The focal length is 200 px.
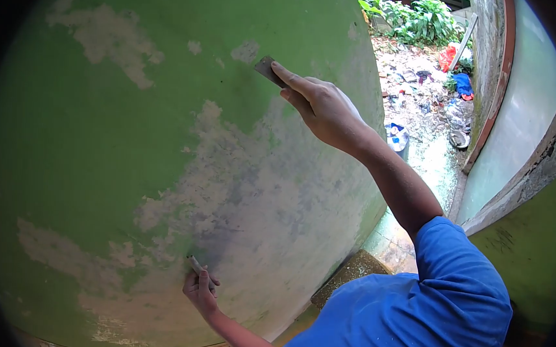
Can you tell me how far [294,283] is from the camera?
2.749ft

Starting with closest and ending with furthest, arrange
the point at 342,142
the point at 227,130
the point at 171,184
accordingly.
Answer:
the point at 342,142
the point at 171,184
the point at 227,130

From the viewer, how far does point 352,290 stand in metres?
0.38

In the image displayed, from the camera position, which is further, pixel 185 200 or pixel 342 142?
pixel 185 200

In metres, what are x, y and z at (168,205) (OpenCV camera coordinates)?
(-0.176, 0.050, 0.282)

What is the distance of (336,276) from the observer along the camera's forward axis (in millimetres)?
1239

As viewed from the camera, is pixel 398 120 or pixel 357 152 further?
pixel 398 120

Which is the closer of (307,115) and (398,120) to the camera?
(307,115)

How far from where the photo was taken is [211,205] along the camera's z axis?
345 mm

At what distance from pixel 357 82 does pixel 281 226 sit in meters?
0.45

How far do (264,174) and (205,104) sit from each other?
0.19 metres

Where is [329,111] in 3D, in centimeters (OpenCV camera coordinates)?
(6.5, -7.9, 23.9)

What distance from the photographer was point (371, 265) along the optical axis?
1177mm

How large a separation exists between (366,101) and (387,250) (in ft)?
4.60

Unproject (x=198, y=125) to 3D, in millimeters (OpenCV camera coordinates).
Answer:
(-115, -70, 269)

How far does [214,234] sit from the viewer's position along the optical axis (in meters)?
0.38

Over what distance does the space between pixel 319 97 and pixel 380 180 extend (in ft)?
0.51

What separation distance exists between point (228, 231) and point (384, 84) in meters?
2.86

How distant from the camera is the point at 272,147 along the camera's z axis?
1.272 ft

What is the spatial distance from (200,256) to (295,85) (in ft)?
1.21

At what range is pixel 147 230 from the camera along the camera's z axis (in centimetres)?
26.9

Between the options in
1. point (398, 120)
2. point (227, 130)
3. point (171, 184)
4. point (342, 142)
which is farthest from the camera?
point (398, 120)

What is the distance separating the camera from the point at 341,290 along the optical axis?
394mm
